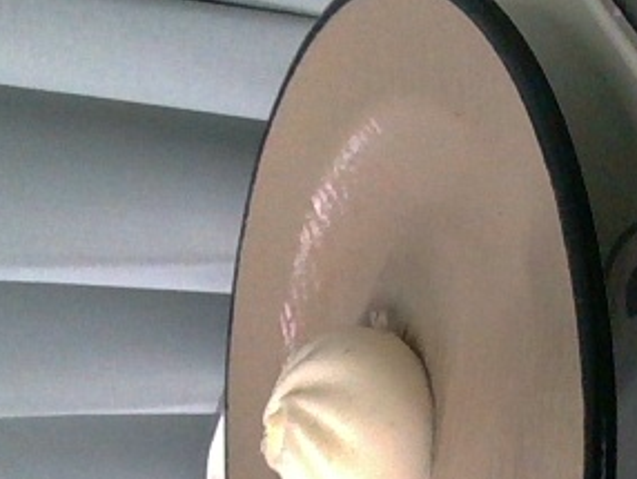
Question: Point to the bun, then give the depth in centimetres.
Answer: (350, 433), 21.5 cm

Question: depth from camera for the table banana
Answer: Not in the image.

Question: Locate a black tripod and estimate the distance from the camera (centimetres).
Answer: Not in the image.

